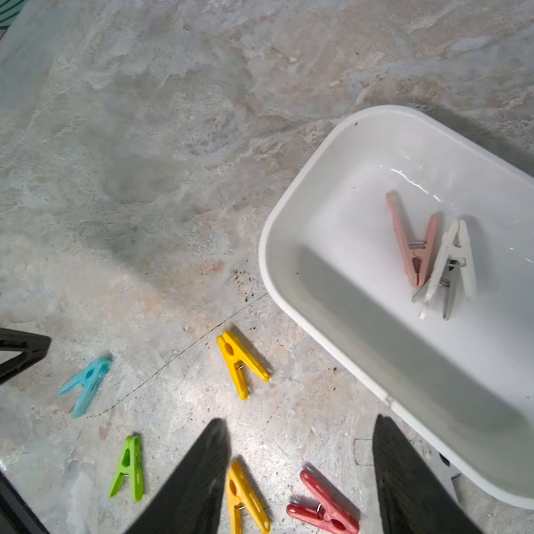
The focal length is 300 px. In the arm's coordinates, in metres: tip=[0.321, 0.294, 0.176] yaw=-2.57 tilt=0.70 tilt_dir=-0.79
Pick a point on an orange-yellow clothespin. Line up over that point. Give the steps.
Orange-yellow clothespin: pixel (237, 357)
Where the gripper would land: (328, 372)
Error right in the picture ≈ -0.077 m
Error up in the picture ≈ 0.010 m
Picture right, in the arm's axes = (cos(yaw), sin(yaw)) = (cos(-2.57), sin(-2.57)) = (-0.841, -0.541)
Picture up, in the arm's axes = (-sin(yaw), cos(yaw)) = (0.541, -0.841)
Move = error right * picture right + error up * picture up = -0.077 * (-0.841, -0.541) + 0.010 * (0.541, -0.841) = (0.070, 0.033) m
Goal = tip + move = (0.321, 0.294) + (0.070, 0.033) = (0.391, 0.327) m
Length of the move = sqrt(0.070^2 + 0.033^2) = 0.077 m
Lined up before moving (within 0.02 m)? 0.077 >= 0.02, so no
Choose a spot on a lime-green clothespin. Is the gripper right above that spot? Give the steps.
Lime-green clothespin: pixel (131, 457)
Where the gripper would land: (328, 372)
Error right in the picture ≈ -0.175 m
Error up in the picture ≈ -0.073 m
Picture right, in the arm's axes = (cos(yaw), sin(yaw)) = (cos(-2.57), sin(-2.57)) = (-0.841, -0.541)
Picture up, in the arm's axes = (-sin(yaw), cos(yaw)) = (0.541, -0.841)
Move = error right * picture right + error up * picture up = -0.175 * (-0.841, -0.541) + (-0.073) * (0.541, -0.841) = (0.108, 0.156) m
Goal = tip + move = (0.321, 0.294) + (0.108, 0.156) = (0.429, 0.450) m
Length of the move = sqrt(0.108^2 + 0.156^2) = 0.190 m
Lined up (within 0.02 m)? 0.190 >= 0.02, so no
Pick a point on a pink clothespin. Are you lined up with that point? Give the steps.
Pink clothespin: pixel (329, 516)
Where the gripper would land: (328, 372)
Error right in the picture ≈ 0.000 m
Error up in the picture ≈ -0.100 m
Picture right, in the arm's axes = (cos(yaw), sin(yaw)) = (cos(-2.57), sin(-2.57)) = (-0.841, -0.541)
Picture up, in the arm's axes = (-sin(yaw), cos(yaw)) = (0.541, -0.841)
Move = error right * picture right + error up * picture up = 0.000 * (-0.841, -0.541) + (-0.100) * (0.541, -0.841) = (-0.054, 0.084) m
Goal = tip + move = (0.321, 0.294) + (-0.054, 0.084) = (0.267, 0.378) m
Length of the move = sqrt((-0.054)^2 + 0.084^2) = 0.100 m
Lined up (within 0.02 m)? 0.100 >= 0.02, so no
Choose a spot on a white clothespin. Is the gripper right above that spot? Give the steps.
White clothespin: pixel (454, 251)
Where the gripper would land: (328, 372)
Error right in the picture ≈ 0.104 m
Error up in the picture ≈ 0.092 m
Picture right, in the arm's axes = (cos(yaw), sin(yaw)) = (cos(-2.57), sin(-2.57)) = (-0.841, -0.541)
Picture up, in the arm's axes = (-sin(yaw), cos(yaw)) = (0.541, -0.841)
Move = error right * picture right + error up * picture up = 0.104 * (-0.841, -0.541) + 0.092 * (0.541, -0.841) = (-0.038, -0.134) m
Goal = tip + move = (0.321, 0.294) + (-0.038, -0.134) = (0.283, 0.160) m
Length of the move = sqrt((-0.038)^2 + (-0.134)^2) = 0.139 m
Lined up (within 0.02 m)? 0.139 >= 0.02, so no
